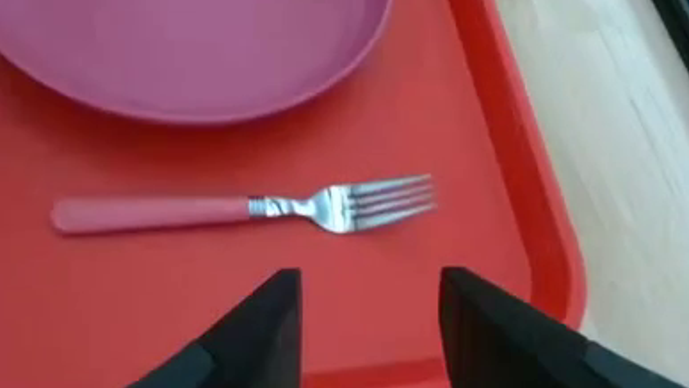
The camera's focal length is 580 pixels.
(1) What distance separates the spot at pixel 257,64 from the spot at pixel 148,80, in centimetres? Tell me briefly.
Solution: Roughly 6.3cm.
(2) What distance separates the spot at pixel 145,102 from the spot at pixel 406,234, in centimetres? Tell me briefly.
Solution: Roughly 16.0cm.
(3) What distance separates the spot at pixel 591,371 from the spot at pixel 545,143, in centimetres? Tell me briefly.
Solution: Roughly 33.0cm.
(4) What's the depth to the spot at pixel 362,278, in centimetres? Answer in a sentence.
Solution: It's about 30.7cm away.
